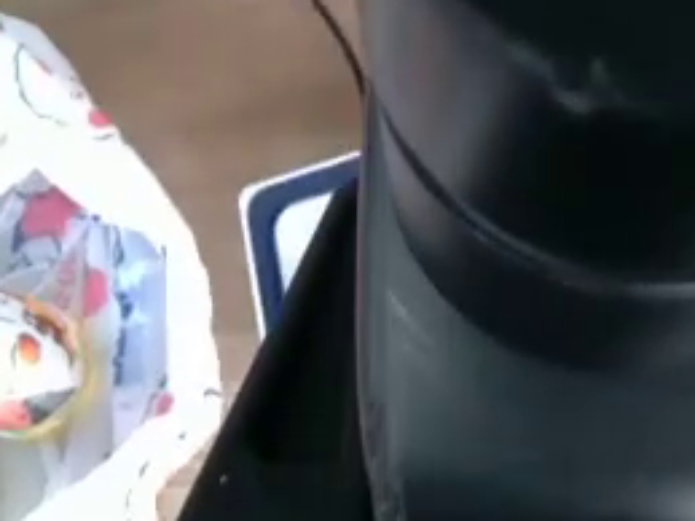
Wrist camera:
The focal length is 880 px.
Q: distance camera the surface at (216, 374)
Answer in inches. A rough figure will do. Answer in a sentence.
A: The distance between the camera and the surface at (216, 374) comes out to 15 inches.
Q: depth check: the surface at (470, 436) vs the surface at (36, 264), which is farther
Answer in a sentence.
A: Between the surface at (470, 436) and the surface at (36, 264), the object deeper in the scene is the surface at (36, 264).
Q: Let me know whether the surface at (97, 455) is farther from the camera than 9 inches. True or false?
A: True
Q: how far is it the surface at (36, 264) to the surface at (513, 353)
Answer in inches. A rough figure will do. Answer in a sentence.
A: The distance from the surface at (36, 264) to the surface at (513, 353) is 20 inches.
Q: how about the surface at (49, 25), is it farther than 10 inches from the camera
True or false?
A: True
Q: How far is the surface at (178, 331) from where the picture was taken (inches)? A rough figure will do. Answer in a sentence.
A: The distance between the camera and the surface at (178, 331) comes out to 15 inches.
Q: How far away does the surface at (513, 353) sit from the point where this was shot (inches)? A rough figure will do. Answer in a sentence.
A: The depth of the surface at (513, 353) is 3 inches.
